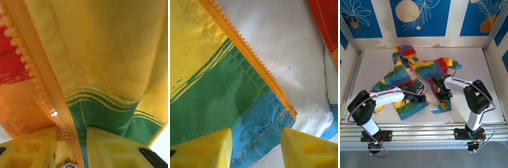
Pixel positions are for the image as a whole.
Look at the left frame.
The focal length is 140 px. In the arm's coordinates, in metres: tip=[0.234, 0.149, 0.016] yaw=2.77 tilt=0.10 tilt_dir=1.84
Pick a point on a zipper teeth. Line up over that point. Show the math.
Zipper teeth: pixel (39, 84)
Where the gripper would land: (72, 133)
Error right in the image ≈ -0.015 m
Error up in the image ≈ 0.047 m
Image right, in the arm's axes = (cos(yaw), sin(yaw)) = (cos(2.77), sin(2.77)) = (-0.932, 0.363)
Image up, in the arm's axes = (-sin(yaw), cos(yaw)) = (-0.363, -0.932)
Move = error right × image right + error up × image up = -0.015 × (-0.932, 0.363) + 0.047 × (-0.363, -0.932) = (-0.003, -0.049) m
New position = tip + move = (0.234, 0.149) + (-0.003, -0.049) = (0.231, 0.100) m
Length of the move = √((-0.003)² + (-0.049)²) = 0.049 m
Lined up before the move (within 0.02 m)? 0.049 ≥ 0.02, so no
